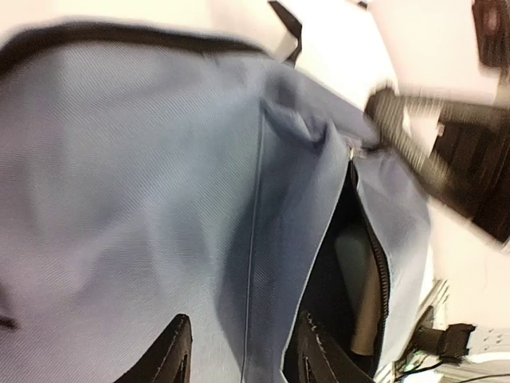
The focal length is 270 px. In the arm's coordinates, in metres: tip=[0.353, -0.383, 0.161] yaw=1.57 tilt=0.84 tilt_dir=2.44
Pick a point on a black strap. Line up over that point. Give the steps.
Black strap: pixel (295, 27)
Where the gripper would land: (148, 271)
Error right in the picture ~ 0.182 m
Error up in the picture ~ 0.328 m
Picture right, in the arm's axes = (cos(yaw), sin(yaw)) = (cos(1.57), sin(1.57)) = (0.001, 1.000)
Picture up, in the arm's axes = (-sin(yaw), cos(yaw)) = (-1.000, 0.001)
Move = error right * picture right + error up * picture up = 0.182 * (0.001, 1.000) + 0.328 * (-1.000, 0.001) = (-0.328, 0.182) m
Target = tip + move = (0.353, -0.383) + (-0.328, 0.182) = (0.025, -0.201) m
Distance to move = sqrt((-0.328)**2 + 0.182**2) = 0.375 m
Lined up before the move (within 0.02 m)? 0.375 >= 0.02, so no
